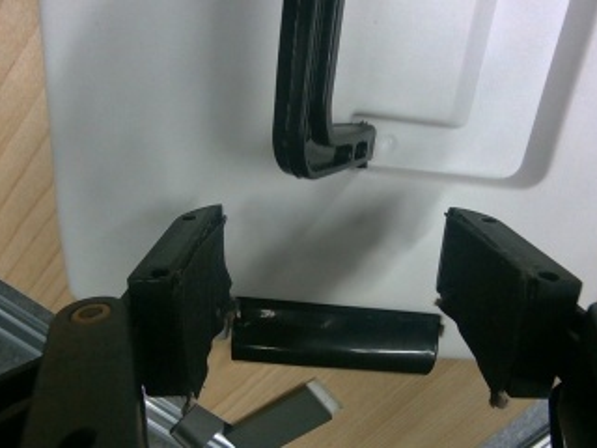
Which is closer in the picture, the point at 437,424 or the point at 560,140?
the point at 560,140

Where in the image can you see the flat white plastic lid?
[181,112]

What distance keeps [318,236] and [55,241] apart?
100 mm

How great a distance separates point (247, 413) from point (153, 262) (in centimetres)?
12.9

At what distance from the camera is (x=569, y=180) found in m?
0.120

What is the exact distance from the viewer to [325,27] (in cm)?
7.1

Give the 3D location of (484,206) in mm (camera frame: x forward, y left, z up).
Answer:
(123, -56, 5)

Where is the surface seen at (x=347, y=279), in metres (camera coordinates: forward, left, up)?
(0.129, -0.016, -0.017)

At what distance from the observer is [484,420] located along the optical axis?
0.182 metres

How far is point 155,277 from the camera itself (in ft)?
0.232

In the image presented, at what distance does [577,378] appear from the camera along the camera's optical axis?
0.221ft

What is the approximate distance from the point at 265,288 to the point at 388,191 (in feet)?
0.161

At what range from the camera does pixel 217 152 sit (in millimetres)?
116

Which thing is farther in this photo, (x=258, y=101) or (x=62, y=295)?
(x=62, y=295)

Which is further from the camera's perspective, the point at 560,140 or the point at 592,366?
the point at 560,140

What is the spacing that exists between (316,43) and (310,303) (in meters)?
0.083

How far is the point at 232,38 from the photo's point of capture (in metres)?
0.107

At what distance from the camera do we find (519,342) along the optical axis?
7.2cm

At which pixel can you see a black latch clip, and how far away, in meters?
(334, 340), 0.132 meters
